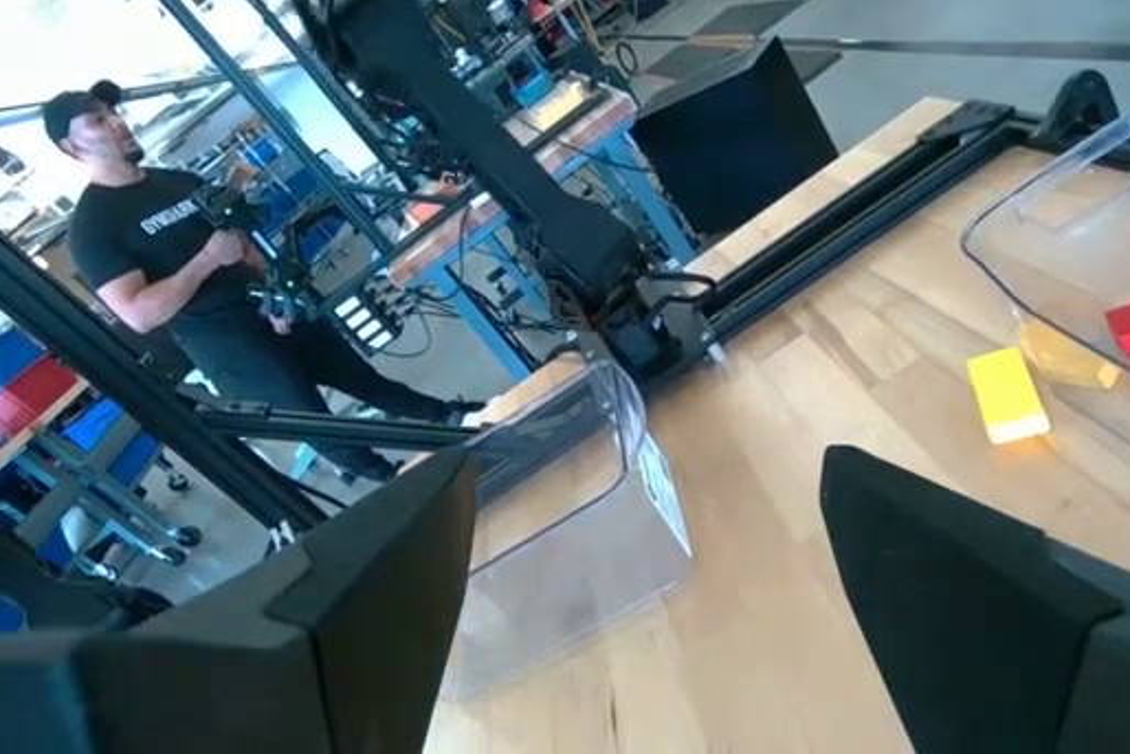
How wide is the yellow bar block at <1010, 405> from the gripper's point of view?
A) 47 millimeters
B) 18 millimeters
C) 29 millimeters
C) 29 millimeters
How far is the yellow bar block at <1010, 405> from where the picture was taken?
A) 1315 millimeters
B) 724 millimeters
C) 220 millimeters
D) 399 millimeters
D) 399 millimeters
